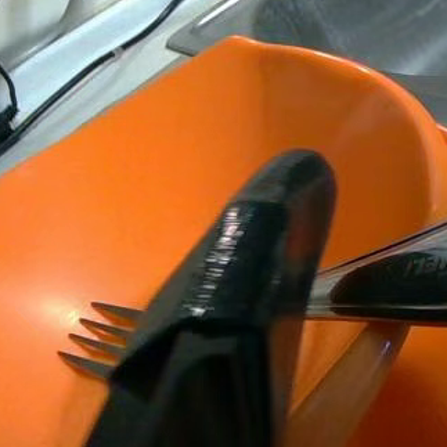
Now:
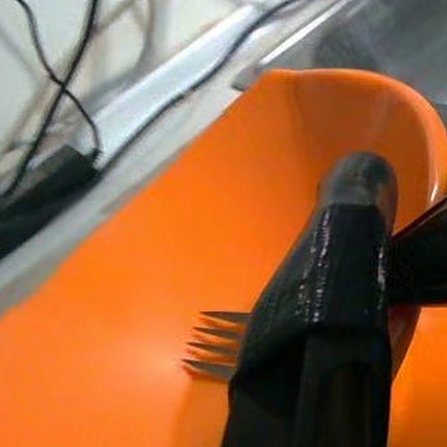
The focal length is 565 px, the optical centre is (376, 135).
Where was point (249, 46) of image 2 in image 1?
[187, 5]
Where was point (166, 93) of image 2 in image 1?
[94, 50]
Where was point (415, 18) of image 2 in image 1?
out of view
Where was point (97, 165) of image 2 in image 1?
[13, 124]
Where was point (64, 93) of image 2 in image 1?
out of view
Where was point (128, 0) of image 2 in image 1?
out of view
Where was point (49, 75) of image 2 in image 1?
out of view
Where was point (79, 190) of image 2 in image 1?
out of view
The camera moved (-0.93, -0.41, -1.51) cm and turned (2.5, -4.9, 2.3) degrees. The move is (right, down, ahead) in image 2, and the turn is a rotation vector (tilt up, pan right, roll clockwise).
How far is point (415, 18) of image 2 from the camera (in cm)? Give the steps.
In image 1: out of view, so can't triangulate
Depth ≈ 59.2 cm
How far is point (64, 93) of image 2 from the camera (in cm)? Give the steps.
In image 1: out of view, so can't triangulate
Depth ≈ 47.2 cm
